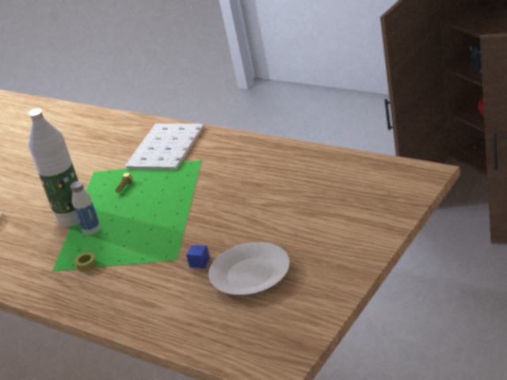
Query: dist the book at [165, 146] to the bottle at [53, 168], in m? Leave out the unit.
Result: 0.41
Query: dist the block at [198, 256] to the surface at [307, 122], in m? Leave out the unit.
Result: 1.86
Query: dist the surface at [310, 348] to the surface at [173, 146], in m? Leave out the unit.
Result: 0.92
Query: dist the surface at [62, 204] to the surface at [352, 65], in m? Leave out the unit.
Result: 1.95
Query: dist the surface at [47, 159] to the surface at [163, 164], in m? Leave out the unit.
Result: 0.36
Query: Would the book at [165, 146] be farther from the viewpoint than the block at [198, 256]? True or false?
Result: True.
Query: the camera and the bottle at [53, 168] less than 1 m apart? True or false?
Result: False.
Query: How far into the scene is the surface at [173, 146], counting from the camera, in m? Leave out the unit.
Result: 2.55
